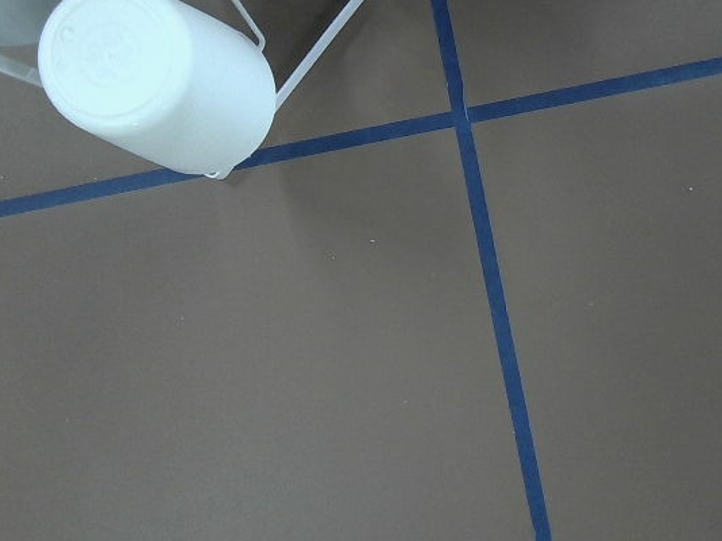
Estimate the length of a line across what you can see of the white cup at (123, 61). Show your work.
Physical span ~ 9.7 cm
Edges: (45, 25), (268, 129)
Span in pixels = sqrt((268 - 45)**2 + (129 - 25)**2) = 246 px
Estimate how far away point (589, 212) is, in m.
0.376
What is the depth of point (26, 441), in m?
0.392
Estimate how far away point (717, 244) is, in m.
0.372
